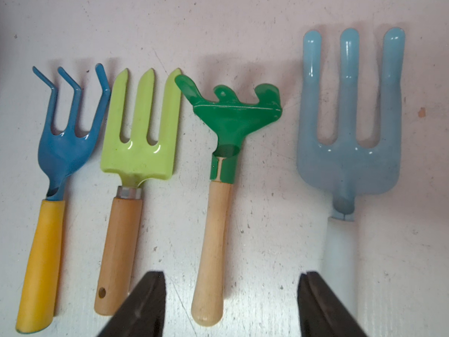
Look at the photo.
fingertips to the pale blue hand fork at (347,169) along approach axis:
8.2 cm
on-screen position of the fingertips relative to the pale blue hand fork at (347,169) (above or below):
Below
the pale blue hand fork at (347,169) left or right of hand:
Right
